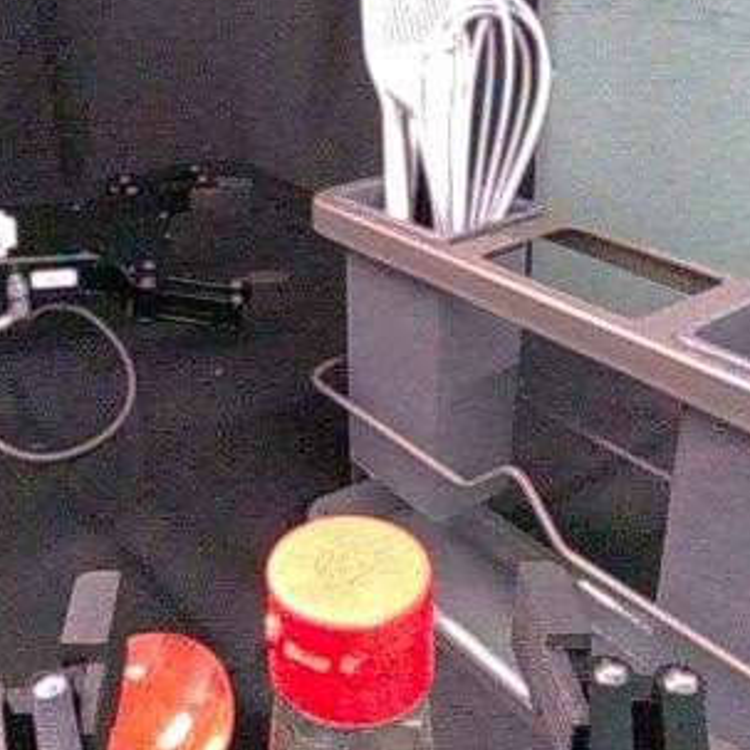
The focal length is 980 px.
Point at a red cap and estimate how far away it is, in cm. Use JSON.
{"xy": [350, 620], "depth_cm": 15.7}
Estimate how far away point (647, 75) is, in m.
0.906
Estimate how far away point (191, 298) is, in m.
0.464
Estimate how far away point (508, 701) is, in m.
0.350
